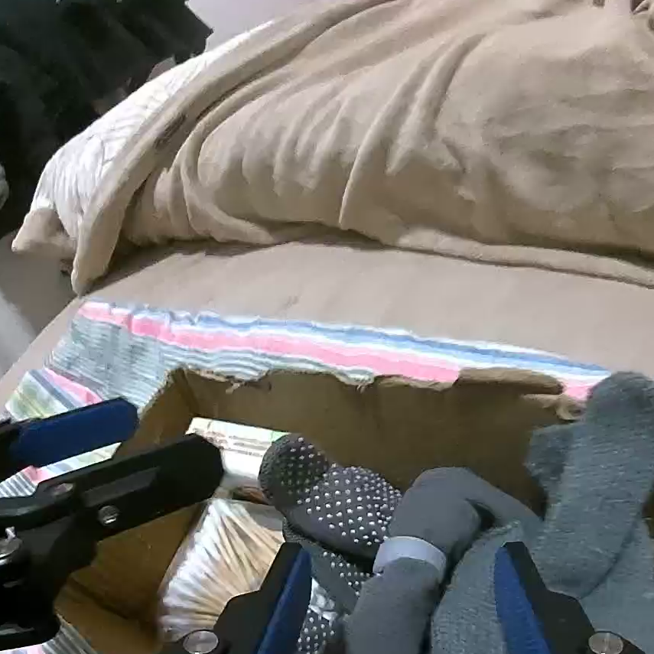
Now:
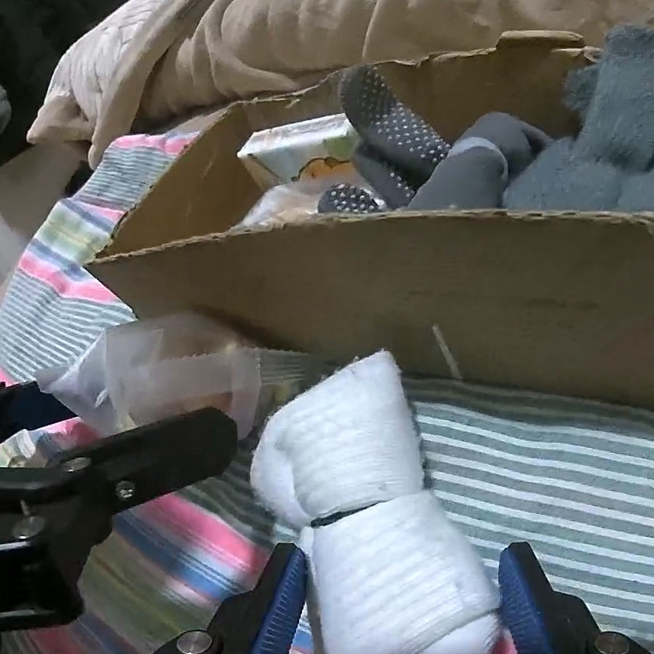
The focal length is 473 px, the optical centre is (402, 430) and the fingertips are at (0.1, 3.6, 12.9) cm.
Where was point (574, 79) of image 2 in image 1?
[541, 439]
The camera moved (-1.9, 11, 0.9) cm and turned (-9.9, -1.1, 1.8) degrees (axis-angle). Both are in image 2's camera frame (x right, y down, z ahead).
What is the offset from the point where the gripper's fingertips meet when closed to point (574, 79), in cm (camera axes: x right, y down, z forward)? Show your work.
Match in image 1: (541, 439)
Lens distortion: too large to triangulate
Depth ≈ 13.6 cm
Right of the camera ≈ 6.6 cm
Down from the camera ≈ -13.6 cm
From the fingertips = (right, down, depth) - fingertips = (6.6, -13.6, 13.6) - (0.1, 3.6, 12.9) = (6.5, -17.2, 0.7) cm
Between the fingers? no
